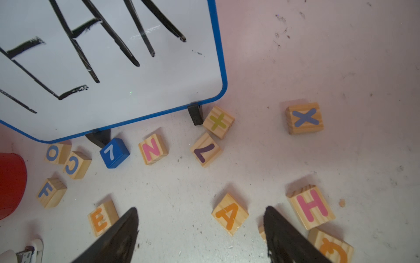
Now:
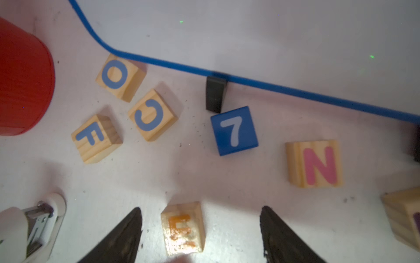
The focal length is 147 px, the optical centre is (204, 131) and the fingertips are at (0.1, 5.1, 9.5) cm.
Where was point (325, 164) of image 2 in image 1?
[152, 147]
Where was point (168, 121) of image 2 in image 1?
[82, 163]
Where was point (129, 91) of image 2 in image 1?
[62, 158]
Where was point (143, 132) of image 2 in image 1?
[70, 175]
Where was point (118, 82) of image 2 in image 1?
[55, 155]
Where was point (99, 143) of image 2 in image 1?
[50, 193]
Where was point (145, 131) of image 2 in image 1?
[71, 174]
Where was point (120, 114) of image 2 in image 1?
[62, 172]
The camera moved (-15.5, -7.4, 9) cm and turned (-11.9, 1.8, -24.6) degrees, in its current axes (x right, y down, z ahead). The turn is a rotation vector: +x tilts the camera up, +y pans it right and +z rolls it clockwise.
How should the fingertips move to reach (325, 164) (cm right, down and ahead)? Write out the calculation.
Match in image 1: (152, 147)
Lens distortion: small
Corrected for the turn = (152, 147) rotated by (11.9, -1.8, 24.6) degrees = (151, 93)
Disparity in x = 151 − 325 = -174 px
Pixels from centre = 151 − 204 = -53 px
Depth = (focal length × move right − pixels from centre × move ahead) / disparity = (147 × (-15.5) − (-53) × 9) / (-174) = (-2278.5 − (-477)) / (-174) = -1801.5 / (-174) = 10.4 cm
Right of the camera ≈ 8.6 cm
Down from the camera ≈ 2.1 cm
From the fingertips = (right, down, depth) − fingertips = (8.6, 2.1, 10.4) − (0.1, 5.1, 9.5) = (8.5, -3.0, 0.9) cm
Between the fingers? no
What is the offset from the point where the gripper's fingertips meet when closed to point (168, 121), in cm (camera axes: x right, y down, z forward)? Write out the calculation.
Match in image 1: (82, 163)
Lens distortion: small
Corrected for the turn = (82, 163) rotated by (11.9, -1.8, 24.6) degrees = (77, 77)
Disparity in x = 77 − 168 = -91 px
Pixels from centre = 77 − 204 = -127 px
Depth = (focal length × move right − pixels from centre × move ahead) / disparity = (147 × (-15.5) − (-127) × 9) / (-91) = (-2278.5 − (-1143)) / (-91) = -1135.5 / (-91) = 12.5 cm
Right of the camera = (x − centre x) × depth / focal length = (168 − 204) × 12.5 / 147 = -3.1 cm
Down from the camera = (y − centre y) × depth / focal length = (121 − 131) × 12.5 / 147 = -0.9 cm
From the fingertips = (right, down, depth) − fingertips = (-3.1, -0.9, 12.5) − (0.1, 5.1, 9.5) = (-3.2, -6.0, 3.0) cm
Between the fingers? no
